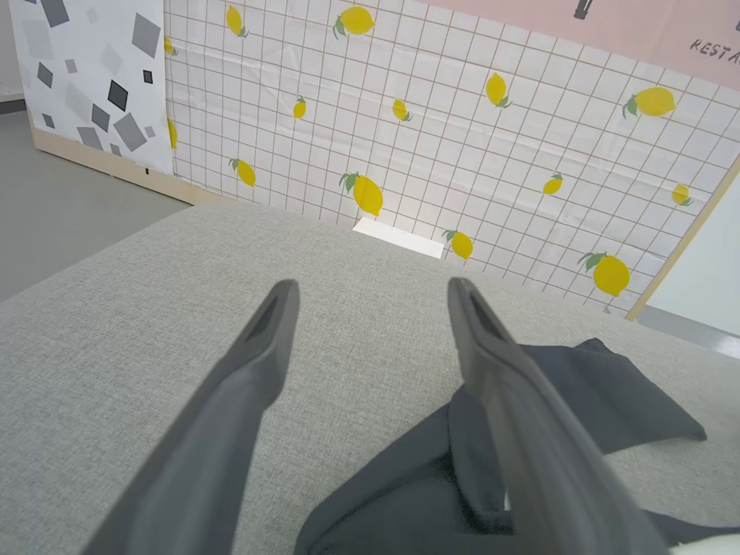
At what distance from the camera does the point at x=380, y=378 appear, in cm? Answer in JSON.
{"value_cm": 25.6}
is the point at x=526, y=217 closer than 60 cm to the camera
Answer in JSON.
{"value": false}
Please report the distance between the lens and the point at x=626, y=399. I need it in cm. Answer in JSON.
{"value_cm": 27.1}
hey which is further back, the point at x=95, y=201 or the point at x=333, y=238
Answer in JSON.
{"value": "point at x=95, y=201"}
